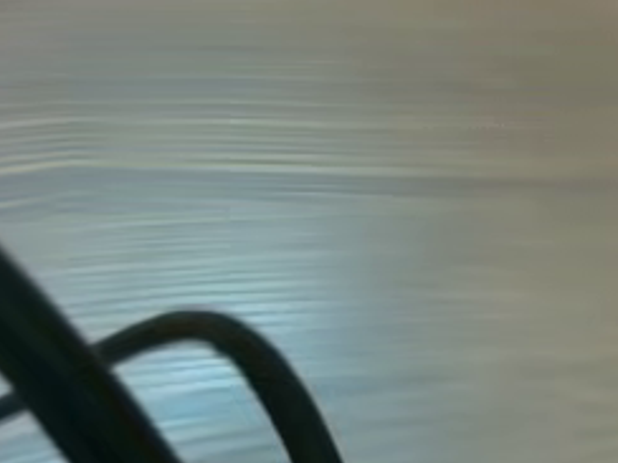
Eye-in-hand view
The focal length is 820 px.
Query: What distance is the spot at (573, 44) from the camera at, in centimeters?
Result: About 41.3 cm from the camera.
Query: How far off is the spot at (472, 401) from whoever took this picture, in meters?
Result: 0.357 m from the camera.
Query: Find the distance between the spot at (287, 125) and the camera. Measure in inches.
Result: Looks like 15.0 in.
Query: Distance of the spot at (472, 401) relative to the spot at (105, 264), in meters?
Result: 0.169 m or so.
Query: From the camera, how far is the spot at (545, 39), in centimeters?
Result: Maybe 41.1 cm.
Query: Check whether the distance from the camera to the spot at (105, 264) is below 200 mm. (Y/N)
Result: N
